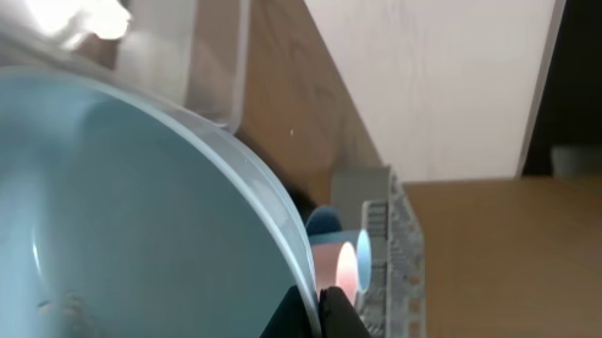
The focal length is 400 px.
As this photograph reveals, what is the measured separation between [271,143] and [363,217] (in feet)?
0.755

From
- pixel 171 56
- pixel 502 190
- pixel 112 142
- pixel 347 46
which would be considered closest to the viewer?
pixel 112 142

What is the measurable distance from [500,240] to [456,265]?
0.135m

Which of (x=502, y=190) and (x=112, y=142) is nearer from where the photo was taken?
(x=112, y=142)

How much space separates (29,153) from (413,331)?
1001 millimetres

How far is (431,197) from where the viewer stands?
1.185 metres

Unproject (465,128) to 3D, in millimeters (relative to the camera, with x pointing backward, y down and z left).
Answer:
(-902, -93, -380)

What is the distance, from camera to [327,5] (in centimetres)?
60.7

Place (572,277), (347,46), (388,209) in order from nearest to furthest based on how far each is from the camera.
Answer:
(388,209)
(347,46)
(572,277)

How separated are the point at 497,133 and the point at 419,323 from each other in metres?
0.497

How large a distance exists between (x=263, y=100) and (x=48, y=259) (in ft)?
1.148

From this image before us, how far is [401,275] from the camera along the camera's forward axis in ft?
2.889

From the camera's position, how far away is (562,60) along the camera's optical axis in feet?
2.356

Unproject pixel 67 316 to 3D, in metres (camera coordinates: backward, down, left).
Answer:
(-0.137, 0.051, 0.080)

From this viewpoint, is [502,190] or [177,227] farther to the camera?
[502,190]

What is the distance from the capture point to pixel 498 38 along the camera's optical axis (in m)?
0.635

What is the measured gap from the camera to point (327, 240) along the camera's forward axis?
0.482 meters

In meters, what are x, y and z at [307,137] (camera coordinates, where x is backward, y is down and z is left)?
(-0.587, -0.047, -0.009)

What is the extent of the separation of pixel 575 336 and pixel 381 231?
2.224 feet

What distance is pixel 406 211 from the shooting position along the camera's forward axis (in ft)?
2.826

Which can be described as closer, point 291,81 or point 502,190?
point 291,81

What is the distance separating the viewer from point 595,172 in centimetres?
103.6

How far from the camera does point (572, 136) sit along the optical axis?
95.6cm
